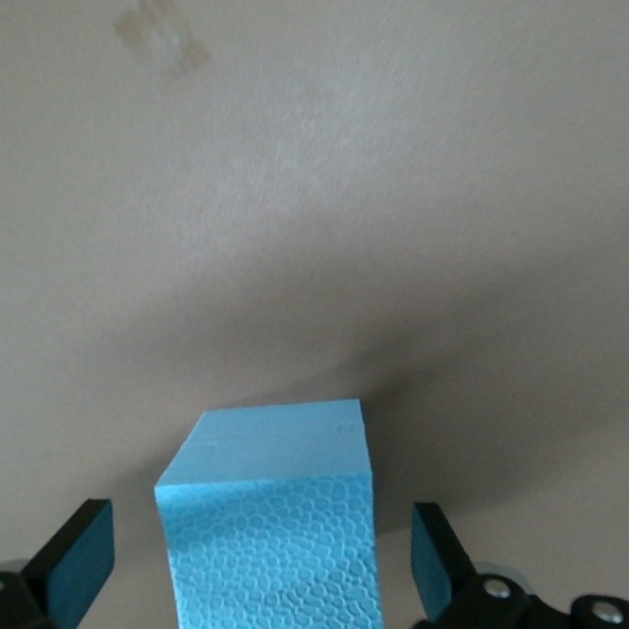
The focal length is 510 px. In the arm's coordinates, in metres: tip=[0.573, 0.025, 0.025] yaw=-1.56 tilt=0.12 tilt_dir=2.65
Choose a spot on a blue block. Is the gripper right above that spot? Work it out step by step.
Blue block: pixel (264, 497)
Where the gripper would land: (264, 512)
Gap right in the picture ≈ 0.004 m
Gap up in the picture ≈ 0.022 m
Picture right, in the arm's axes = (cos(yaw), sin(yaw)) = (cos(-1.56), sin(-1.56)) = (0.011, -1.000)
Picture up, in the arm's axes = (-sin(yaw), cos(yaw)) = (1.000, 0.011)
Move = gap right × picture right + gap up × picture up = 0.004 × (0.011, -1.000) + 0.022 × (1.000, 0.011) = (0.022, -0.004) m
Goal = tip + move = (0.573, 0.025) + (0.022, -0.004) = (0.595, 0.021) m
Length of the move = √(0.022² + (-0.004)²) = 0.022 m
Lined up (within 0.02 m)? 0.022 ≥ 0.02, so no
